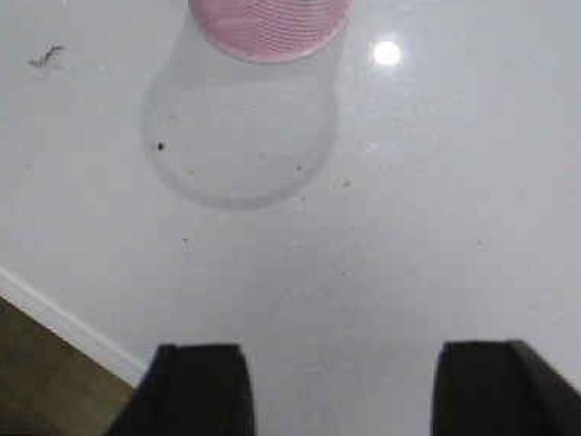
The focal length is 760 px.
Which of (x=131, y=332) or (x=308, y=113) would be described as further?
(x=308, y=113)

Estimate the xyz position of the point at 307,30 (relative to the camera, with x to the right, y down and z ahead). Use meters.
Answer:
(0.008, -0.088, 0.354)

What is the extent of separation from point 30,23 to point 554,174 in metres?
0.266

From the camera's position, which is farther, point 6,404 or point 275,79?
point 6,404

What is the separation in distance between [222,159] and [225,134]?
0.042 feet

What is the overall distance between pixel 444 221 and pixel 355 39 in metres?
0.104

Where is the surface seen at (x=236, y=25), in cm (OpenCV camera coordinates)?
(-2.5, -8.8, 34.8)

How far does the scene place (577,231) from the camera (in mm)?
337

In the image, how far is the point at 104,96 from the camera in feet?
1.211

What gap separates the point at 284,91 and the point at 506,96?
10.8cm

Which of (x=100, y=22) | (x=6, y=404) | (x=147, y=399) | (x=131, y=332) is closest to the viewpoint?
(x=147, y=399)

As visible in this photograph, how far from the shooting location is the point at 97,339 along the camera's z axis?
32.8cm

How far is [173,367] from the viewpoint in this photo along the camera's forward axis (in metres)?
0.106

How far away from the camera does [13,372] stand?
3.490ft

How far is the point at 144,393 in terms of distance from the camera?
10.1cm

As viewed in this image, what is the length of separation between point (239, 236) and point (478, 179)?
4.46 inches

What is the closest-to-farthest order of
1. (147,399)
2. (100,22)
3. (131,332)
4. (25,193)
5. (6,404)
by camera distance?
(147,399), (131,332), (25,193), (100,22), (6,404)

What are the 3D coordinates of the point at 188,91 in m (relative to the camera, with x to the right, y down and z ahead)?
(-0.049, -0.061, 0.369)

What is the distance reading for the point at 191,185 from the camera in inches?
13.85

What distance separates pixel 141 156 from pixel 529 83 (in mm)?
190

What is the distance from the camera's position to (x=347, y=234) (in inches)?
13.41

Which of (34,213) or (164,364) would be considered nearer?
(164,364)

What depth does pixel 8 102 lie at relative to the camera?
37.0cm
